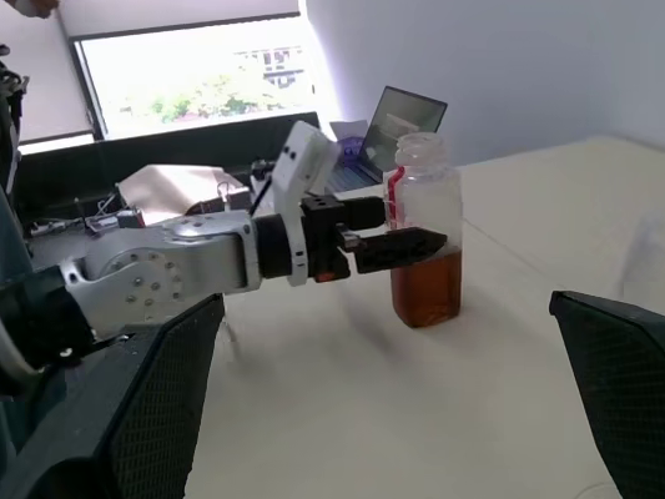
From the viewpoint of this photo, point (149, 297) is 0.310 meters away.
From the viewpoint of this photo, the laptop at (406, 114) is 1.083 meters away.
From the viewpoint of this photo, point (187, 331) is 0.084 meters away.
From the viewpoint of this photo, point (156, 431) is 0.069 meters away.
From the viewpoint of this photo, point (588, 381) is 0.088 meters away.
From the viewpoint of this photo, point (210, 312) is 0.099 meters away.
